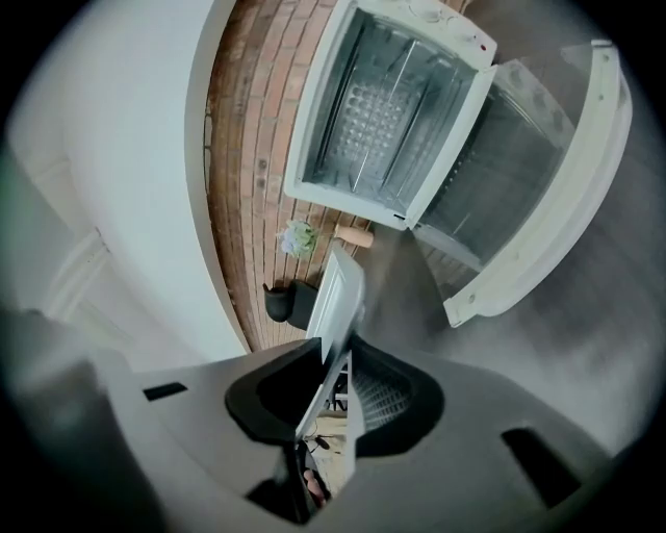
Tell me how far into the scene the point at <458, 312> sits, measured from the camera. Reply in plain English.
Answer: The scene depth at the point at <458, 312> is 12.4cm.
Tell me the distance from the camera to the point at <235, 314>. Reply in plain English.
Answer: The point at <235, 314> appears at a camera distance of 111.7cm.
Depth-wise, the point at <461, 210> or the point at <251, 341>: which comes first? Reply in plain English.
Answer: Checking the point at <461, 210> against the point at <251, 341>, the one with less depth is the point at <461, 210>.
